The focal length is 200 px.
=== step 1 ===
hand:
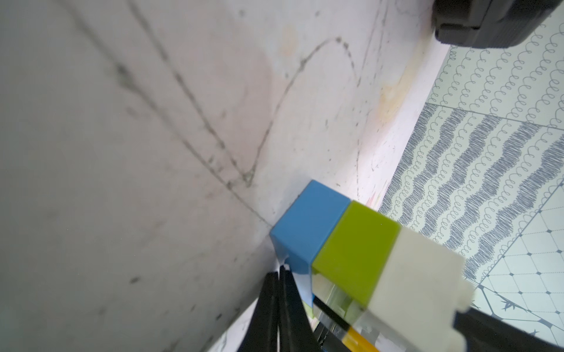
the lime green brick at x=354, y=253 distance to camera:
6.9 cm
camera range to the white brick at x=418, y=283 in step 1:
6.0 cm
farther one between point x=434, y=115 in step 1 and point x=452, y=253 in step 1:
point x=434, y=115 in step 1
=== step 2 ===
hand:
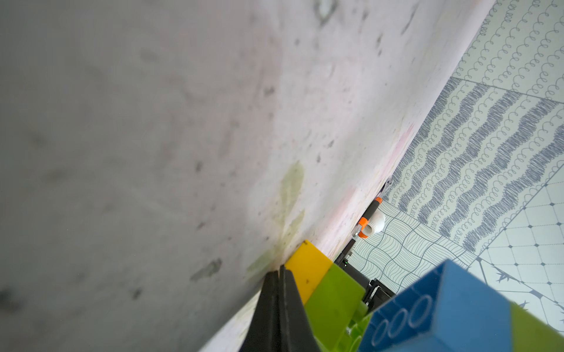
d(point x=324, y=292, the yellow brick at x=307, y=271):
1.2 cm
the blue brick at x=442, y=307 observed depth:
6.2 cm
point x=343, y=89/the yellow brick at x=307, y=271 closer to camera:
point x=343, y=89
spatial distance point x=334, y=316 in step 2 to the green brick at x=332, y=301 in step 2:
0.6 cm
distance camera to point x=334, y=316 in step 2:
9.4 cm
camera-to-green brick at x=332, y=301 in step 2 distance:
9.8 cm
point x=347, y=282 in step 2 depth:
10.5 cm
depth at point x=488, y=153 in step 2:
48.3 cm
